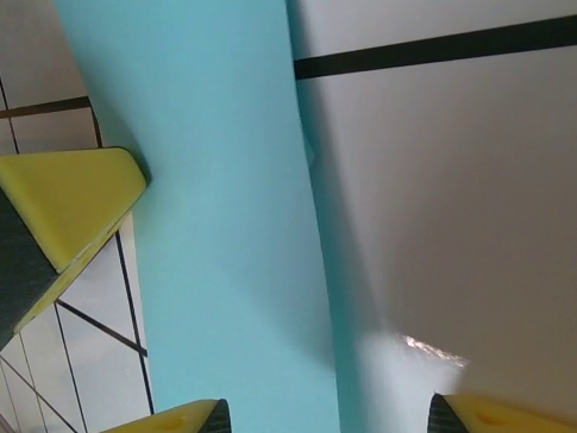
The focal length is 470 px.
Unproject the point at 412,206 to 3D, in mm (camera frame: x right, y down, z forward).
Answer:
(24, -2, 89)

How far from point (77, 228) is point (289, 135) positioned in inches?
2.78

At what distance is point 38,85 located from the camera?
8.24 inches

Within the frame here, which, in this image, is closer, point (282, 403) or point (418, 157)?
point (418, 157)

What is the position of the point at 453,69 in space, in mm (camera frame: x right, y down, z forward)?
(27, -24, 77)

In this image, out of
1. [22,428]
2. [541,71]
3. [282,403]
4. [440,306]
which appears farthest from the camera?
[22,428]

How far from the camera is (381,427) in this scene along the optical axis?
0.107 metres

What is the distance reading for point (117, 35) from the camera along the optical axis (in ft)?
0.501

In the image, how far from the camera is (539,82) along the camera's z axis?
0.068 meters

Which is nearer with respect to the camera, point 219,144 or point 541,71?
point 541,71

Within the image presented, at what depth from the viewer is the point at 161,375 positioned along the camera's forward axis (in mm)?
187

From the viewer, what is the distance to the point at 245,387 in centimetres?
14.3

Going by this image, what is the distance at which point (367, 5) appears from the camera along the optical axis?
8.7 cm

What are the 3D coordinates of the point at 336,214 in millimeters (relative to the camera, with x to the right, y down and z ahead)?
(11, 0, 103)

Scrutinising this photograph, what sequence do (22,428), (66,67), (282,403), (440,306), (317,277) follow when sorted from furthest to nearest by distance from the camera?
(22,428), (66,67), (282,403), (317,277), (440,306)

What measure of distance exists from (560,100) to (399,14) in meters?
0.032

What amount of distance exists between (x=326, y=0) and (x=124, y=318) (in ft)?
0.519

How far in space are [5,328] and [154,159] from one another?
0.064 metres

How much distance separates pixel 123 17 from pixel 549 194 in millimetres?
131

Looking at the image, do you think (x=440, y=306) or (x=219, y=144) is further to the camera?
(x=219, y=144)

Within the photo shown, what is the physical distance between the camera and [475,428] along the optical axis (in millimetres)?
70

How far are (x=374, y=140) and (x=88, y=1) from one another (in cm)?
12.0

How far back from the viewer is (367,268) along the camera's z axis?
0.100 metres
